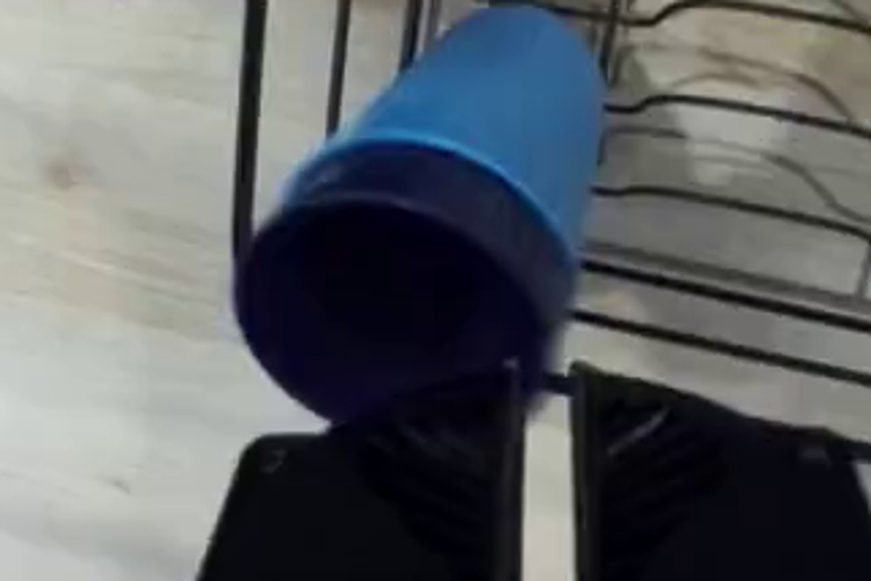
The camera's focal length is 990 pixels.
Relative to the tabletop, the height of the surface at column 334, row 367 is 12 centimetres.
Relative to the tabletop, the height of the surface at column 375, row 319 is 11 centimetres.
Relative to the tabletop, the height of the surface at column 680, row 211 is 0 centimetres.
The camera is 34 centimetres above the tabletop.
